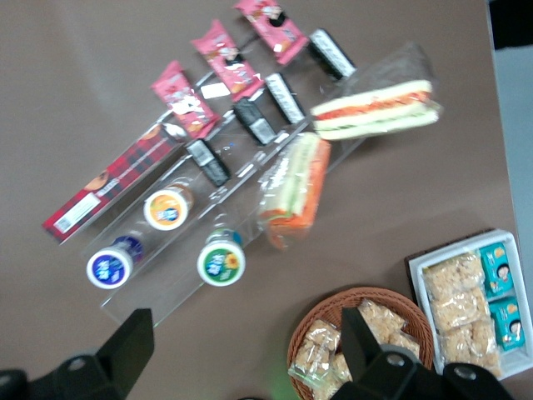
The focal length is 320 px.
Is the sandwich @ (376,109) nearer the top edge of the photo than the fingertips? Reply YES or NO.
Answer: YES
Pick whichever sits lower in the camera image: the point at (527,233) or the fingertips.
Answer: the fingertips
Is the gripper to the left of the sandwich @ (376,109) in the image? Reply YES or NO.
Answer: YES
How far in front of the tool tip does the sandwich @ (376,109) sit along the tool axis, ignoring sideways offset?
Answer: 24.9 cm
